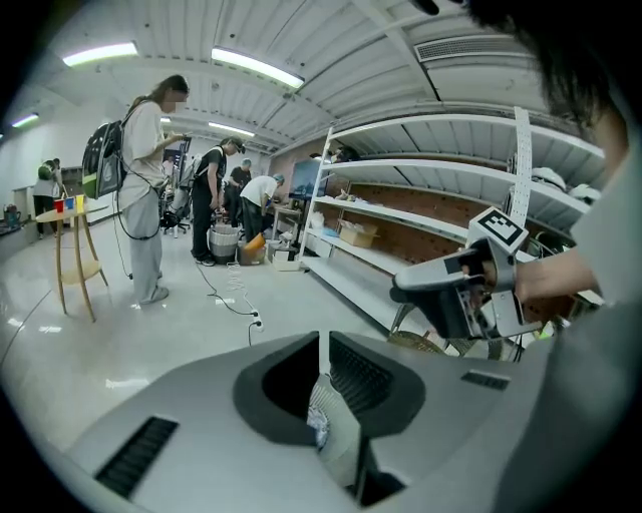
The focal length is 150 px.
What's the depth of the point at (x=260, y=305) in this frame? Use m. Return JSON.
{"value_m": 1.23}

What's the depth of the point at (x=297, y=265) in this frame? Use m. Return JSON.
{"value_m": 2.11}

What's the depth of the point at (x=359, y=261) in this frame? Use m. Return JSON.
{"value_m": 2.13}

What's the depth of the point at (x=377, y=263) in this frame? Use m. Return JSON.
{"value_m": 1.21}

